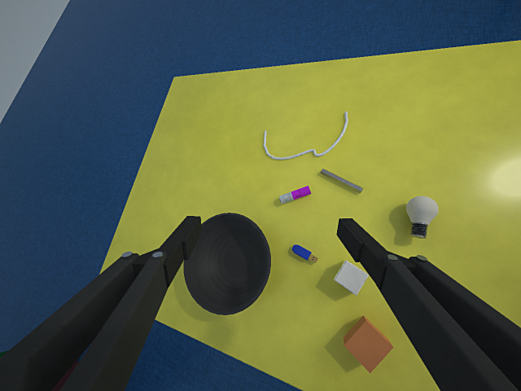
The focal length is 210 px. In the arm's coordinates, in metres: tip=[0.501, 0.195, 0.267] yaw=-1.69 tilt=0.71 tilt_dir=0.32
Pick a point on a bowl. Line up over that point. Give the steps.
Bowl: pixel (228, 264)
Going straight down, the gripper lands at: (302, 243)
Offset right in the picture ≈ -0.124 m
Offset up in the picture ≈ -0.034 m
Picture right, in the arm's axes = (cos(yaw), sin(yaw)) = (cos(-1.69), sin(-1.69)) = (-0.119, -0.993)
Picture up, in the arm's axes = (-sin(yaw), cos(yaw)) = (0.993, -0.119)
Move = offset right × picture right + offset up × picture up = -0.124 × (-0.119, -0.993) + (-0.034) × (0.993, -0.119) = (-0.019, 0.127) m
New position = tip + move = (0.501, 0.195) + (-0.019, 0.127) = (0.482, 0.322) m
Length of the move = √((-0.019)² + 0.127²) = 0.128 m
Lined up before the move (within 0.02 m)? 0.128 ≥ 0.02, so no
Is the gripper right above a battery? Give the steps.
Battery: pixel (295, 195)
Going straight down, the gripper lands at: (302, 243)
Offset right in the picture ≈ -0.008 m
Offset up in the picture ≈ 0.074 m
Picture right, in the arm's axes = (cos(yaw), sin(yaw)) = (cos(-1.69), sin(-1.69)) = (-0.119, -0.993)
Picture up, in the arm's axes = (-sin(yaw), cos(yaw)) = (0.993, -0.119)
Move = offset right × picture right + offset up × picture up = -0.008 × (-0.119, -0.993) + 0.074 × (0.993, -0.119) = (0.074, -0.001) m
New position = tip + move = (0.501, 0.195) + (0.074, -0.001) = (0.575, 0.194) m
Length of the move = √(0.074² + (-0.001)²) = 0.074 m
Lined up (within 0.02 m)? 0.074 ≥ 0.02, so no
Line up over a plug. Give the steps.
Plug: pixel (304, 253)
Going straight down, the gripper lands at: (302, 243)
Offset right in the picture ≈ 0.002 m
Offset up in the picture ≈ -0.016 m
Picture right, in the arm's axes = (cos(yaw), sin(yaw)) = (cos(-1.69), sin(-1.69)) = (-0.119, -0.993)
Picture up, in the arm's axes = (-sin(yaw), cos(yaw)) = (0.993, -0.119)
Move = offset right × picture right + offset up × picture up = 0.002 × (-0.119, -0.993) + (-0.016) × (0.993, -0.119) = (-0.016, 0.000) m
New position = tip + move = (0.501, 0.195) + (-0.016, 0.000) = (0.485, 0.195) m
Length of the move = √((-0.016)² + 0.000²) = 0.016 m
Lined up before the move (within 0.02 m)? 0.016 < 0.02, so yes
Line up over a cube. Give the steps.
Cube: pixel (351, 277)
Going straight down, the gripper lands at: (302, 243)
Offset right in the picture ≈ 0.062 m
Offset up in the picture ≈ -0.045 m
Picture right, in the arm's axes = (cos(yaw), sin(yaw)) = (cos(-1.69), sin(-1.69)) = (-0.119, -0.993)
Picture up, in the arm's axes = (-sin(yaw), cos(yaw)) = (0.993, -0.119)
Move = offset right × picture right + offset up × picture up = 0.062 × (-0.119, -0.993) + (-0.045) × (0.993, -0.119) = (-0.052, -0.056) m
New position = tip + move = (0.501, 0.195) + (-0.052, -0.056) = (0.449, 0.139) m
Length of the move = √((-0.052)² + (-0.056)²) = 0.076 m
Lined up before the move (within 0.02 m)? 0.076 ≥ 0.02, so no
